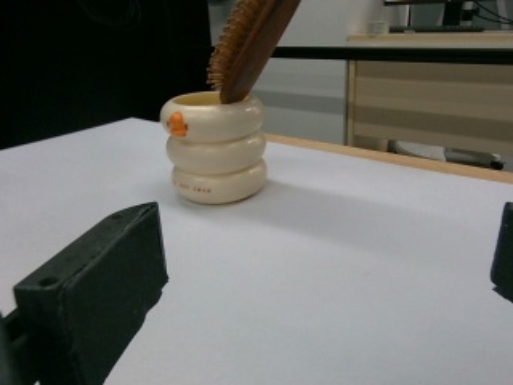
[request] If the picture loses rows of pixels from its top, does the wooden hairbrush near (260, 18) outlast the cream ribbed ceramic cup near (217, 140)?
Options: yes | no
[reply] no
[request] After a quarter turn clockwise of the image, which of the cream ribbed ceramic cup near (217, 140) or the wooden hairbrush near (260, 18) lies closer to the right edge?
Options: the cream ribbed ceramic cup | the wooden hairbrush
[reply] the wooden hairbrush
